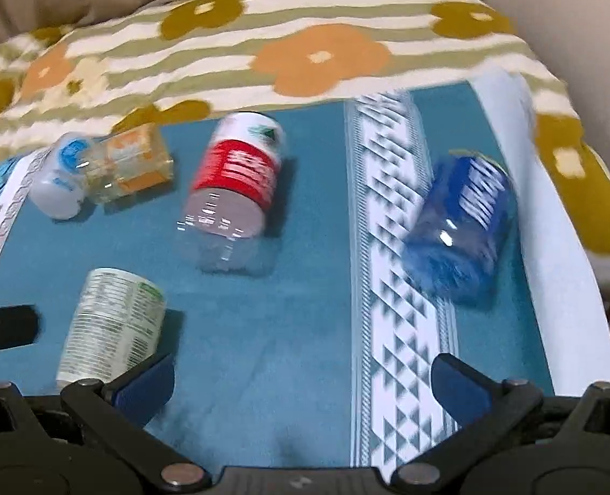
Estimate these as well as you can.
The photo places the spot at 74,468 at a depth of 50 millimeters.
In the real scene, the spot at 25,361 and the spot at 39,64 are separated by 1262 millimeters, point to point.
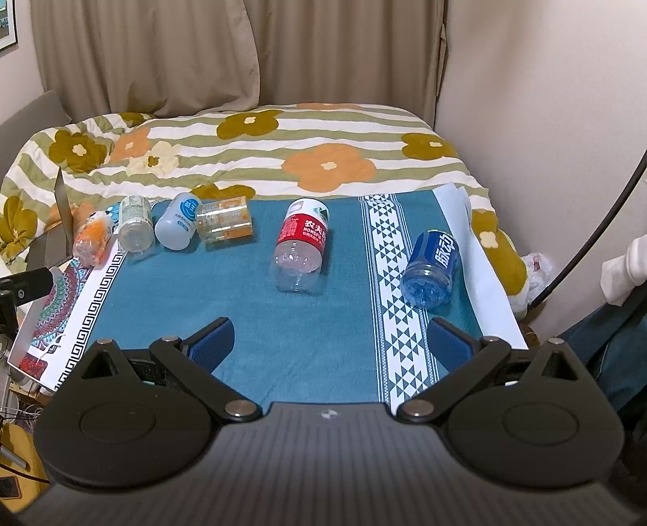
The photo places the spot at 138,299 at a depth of 365 millimeters.
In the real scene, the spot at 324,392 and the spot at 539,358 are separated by 261 millimeters, point to point.
